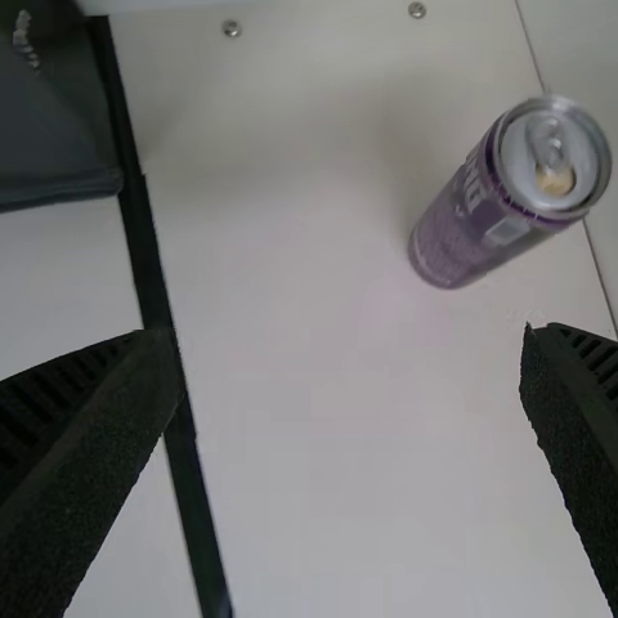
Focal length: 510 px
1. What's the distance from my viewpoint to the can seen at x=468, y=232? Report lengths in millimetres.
roughly 253 millimetres
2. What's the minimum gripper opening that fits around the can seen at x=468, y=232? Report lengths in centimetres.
roughly 5.1 centimetres
